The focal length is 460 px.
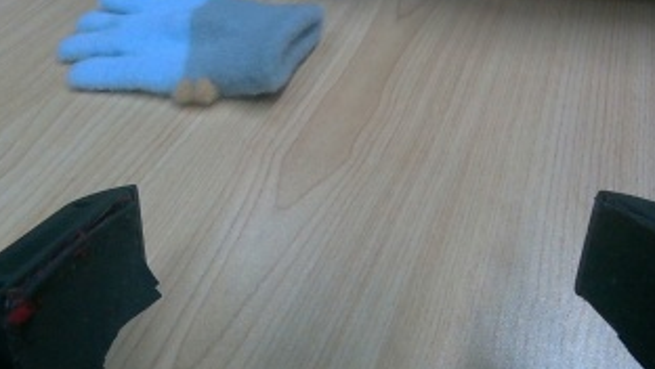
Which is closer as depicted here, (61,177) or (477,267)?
(477,267)

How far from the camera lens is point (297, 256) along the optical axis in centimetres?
14.1

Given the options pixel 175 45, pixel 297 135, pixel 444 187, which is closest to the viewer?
pixel 444 187

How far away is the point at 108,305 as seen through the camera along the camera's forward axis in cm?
7.5

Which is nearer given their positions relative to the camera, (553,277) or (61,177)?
(553,277)

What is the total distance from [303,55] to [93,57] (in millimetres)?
99

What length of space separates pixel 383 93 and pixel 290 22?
50 mm

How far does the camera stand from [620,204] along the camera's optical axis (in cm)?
8.1

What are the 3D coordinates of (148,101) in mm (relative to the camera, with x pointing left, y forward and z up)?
(78, 197, 36)

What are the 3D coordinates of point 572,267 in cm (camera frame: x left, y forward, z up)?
(-7.1, 13.3, -2.4)

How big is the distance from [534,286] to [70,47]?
0.739 ft

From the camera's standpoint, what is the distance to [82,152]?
0.584ft

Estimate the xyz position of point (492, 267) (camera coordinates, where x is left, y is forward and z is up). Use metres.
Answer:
(-0.048, 0.134, -0.024)

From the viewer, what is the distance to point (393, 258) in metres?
0.138

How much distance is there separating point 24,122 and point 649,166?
244 millimetres

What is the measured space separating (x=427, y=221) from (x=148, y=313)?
0.293 feet

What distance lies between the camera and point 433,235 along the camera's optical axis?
14.3 centimetres

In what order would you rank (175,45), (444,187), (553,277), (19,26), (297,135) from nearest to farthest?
(553,277) → (444,187) → (297,135) → (175,45) → (19,26)

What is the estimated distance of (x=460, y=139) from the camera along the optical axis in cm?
17.0

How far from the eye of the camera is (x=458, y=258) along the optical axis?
13.7 centimetres

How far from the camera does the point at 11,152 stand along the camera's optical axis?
181mm

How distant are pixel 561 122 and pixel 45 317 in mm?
174
